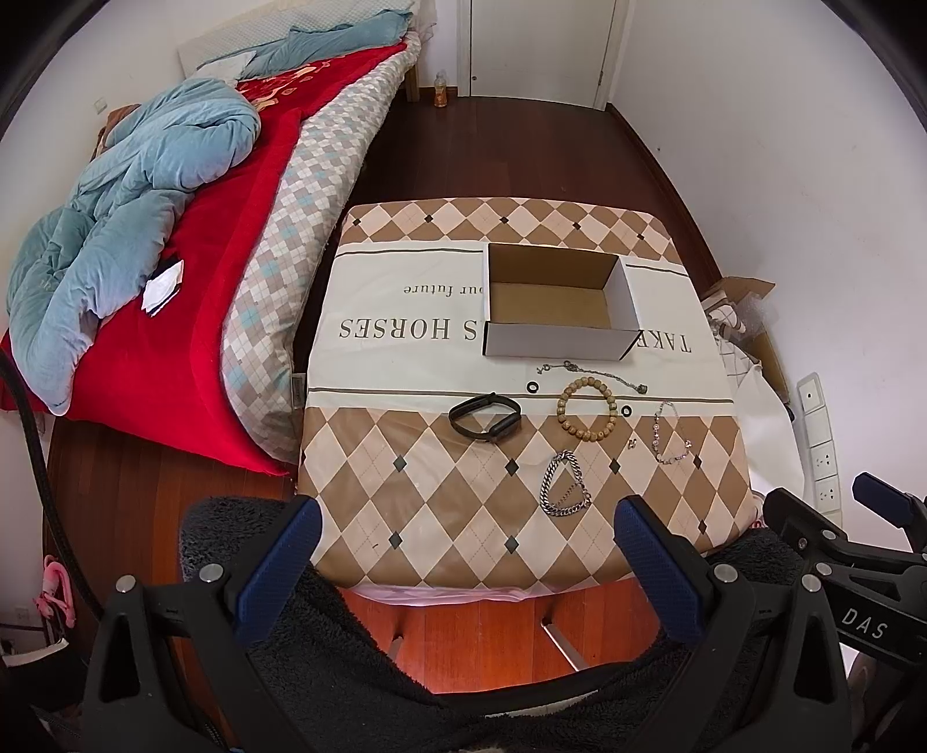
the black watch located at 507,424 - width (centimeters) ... 7.2
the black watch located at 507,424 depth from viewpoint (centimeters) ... 37.7
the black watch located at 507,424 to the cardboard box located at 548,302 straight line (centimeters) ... 18.6
